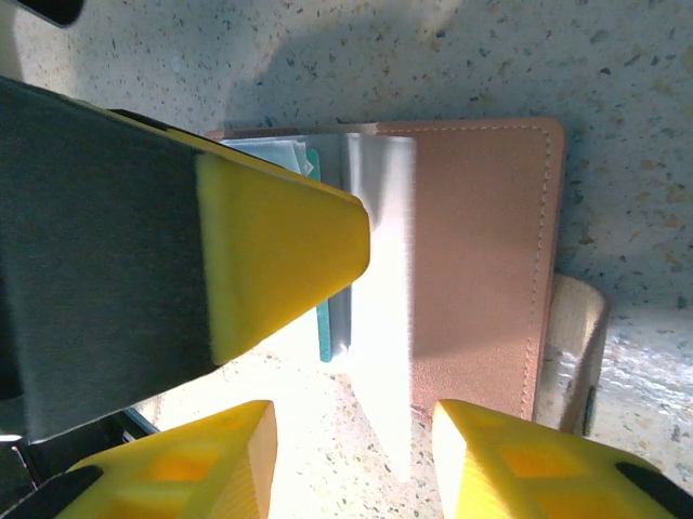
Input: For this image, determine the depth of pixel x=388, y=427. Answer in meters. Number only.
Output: 0.182
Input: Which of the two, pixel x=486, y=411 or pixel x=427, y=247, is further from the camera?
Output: pixel x=427, y=247
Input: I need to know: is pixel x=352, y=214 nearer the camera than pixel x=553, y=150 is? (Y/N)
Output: Y
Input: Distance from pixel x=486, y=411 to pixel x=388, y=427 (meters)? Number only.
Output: 0.109
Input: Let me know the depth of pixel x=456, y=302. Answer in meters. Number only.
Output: 0.141
